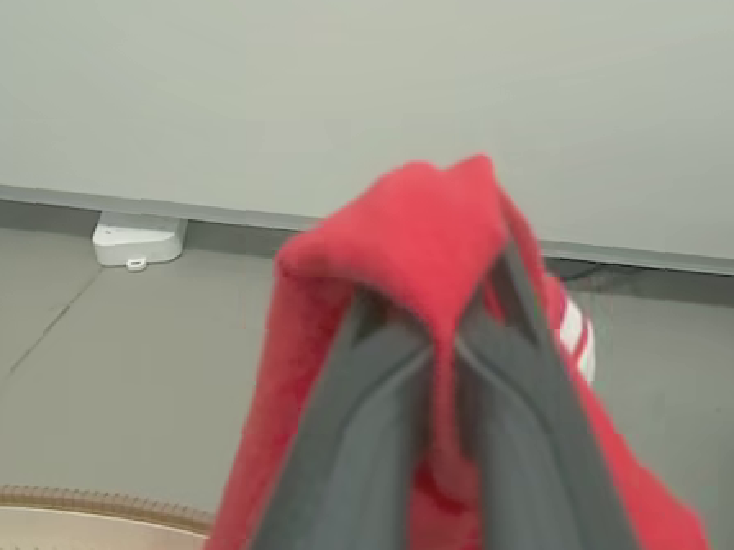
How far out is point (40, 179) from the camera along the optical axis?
2.918 feet

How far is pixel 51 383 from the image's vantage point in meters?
0.791

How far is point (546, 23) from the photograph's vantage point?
24.60 inches

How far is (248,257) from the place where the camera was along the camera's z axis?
35.86 inches

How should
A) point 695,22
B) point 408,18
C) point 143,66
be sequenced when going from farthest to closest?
point 143,66, point 408,18, point 695,22

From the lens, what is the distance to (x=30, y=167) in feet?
2.897

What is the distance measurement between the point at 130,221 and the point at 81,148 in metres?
0.107

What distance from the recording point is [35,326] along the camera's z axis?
85.1 cm

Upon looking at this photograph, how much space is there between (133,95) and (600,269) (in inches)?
20.15

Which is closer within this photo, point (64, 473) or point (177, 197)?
point (64, 473)

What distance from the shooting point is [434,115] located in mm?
710

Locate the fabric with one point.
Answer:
(407, 234)

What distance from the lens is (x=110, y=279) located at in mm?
897

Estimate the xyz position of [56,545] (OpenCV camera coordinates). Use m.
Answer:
(-0.191, 0.166, 0.534)

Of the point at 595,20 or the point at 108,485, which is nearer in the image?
the point at 595,20

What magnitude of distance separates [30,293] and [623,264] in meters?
0.619

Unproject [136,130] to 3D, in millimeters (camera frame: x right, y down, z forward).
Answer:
(-229, -146, 811)

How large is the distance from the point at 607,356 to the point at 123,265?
20.71 inches
